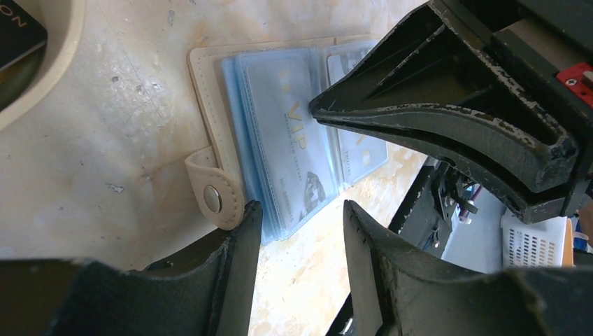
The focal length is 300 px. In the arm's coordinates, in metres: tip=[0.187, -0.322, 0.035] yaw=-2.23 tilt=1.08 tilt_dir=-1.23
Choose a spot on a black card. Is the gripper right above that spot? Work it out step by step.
Black card: pixel (23, 33)
Going straight down, the gripper lands at: (280, 204)
Gap right in the picture ≈ -0.101 m
Gap up in the picture ≈ 0.053 m
Picture right, in the arm's axes = (cos(yaw), sin(yaw)) = (cos(-2.23), sin(-2.23)) = (-0.612, -0.790)
Picture up, in the arm's axes = (-sin(yaw), cos(yaw)) = (0.790, -0.612)
Move = gap right * picture right + gap up * picture up = -0.101 * (-0.612, -0.790) + 0.053 * (0.790, -0.612) = (0.104, 0.047) m
Target = tip + move = (0.187, -0.322) + (0.104, 0.047) = (0.291, -0.275) m
Length of the move = sqrt(0.104^2 + 0.047^2) = 0.114 m
Lined up (within 0.02 m)? 0.114 >= 0.02, so no
